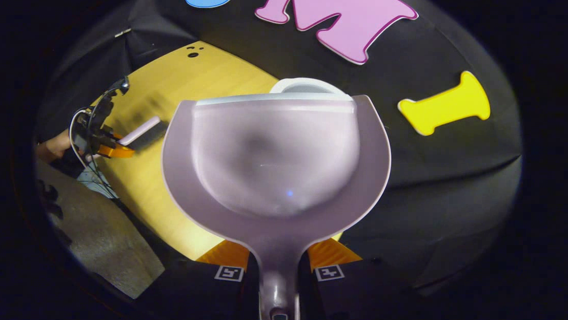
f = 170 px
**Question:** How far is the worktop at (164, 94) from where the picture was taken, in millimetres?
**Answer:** 449 millimetres

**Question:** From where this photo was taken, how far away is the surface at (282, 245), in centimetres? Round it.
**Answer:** 10 centimetres

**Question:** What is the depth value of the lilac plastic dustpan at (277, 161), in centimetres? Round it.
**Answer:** 17 centimetres

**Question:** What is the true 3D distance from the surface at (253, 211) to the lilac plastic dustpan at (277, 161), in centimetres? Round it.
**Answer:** 6 centimetres

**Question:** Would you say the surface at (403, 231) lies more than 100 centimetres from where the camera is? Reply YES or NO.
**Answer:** NO

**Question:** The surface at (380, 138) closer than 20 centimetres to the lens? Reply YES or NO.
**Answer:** YES

